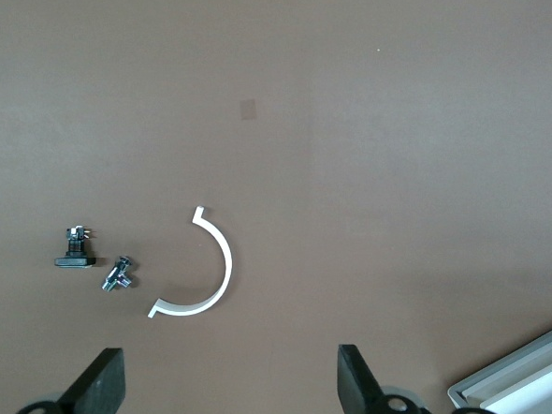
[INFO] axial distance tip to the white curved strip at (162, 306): 0.404 m
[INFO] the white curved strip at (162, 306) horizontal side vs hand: left
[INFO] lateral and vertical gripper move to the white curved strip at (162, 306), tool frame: left: 0.139 m, then down: 0.115 m
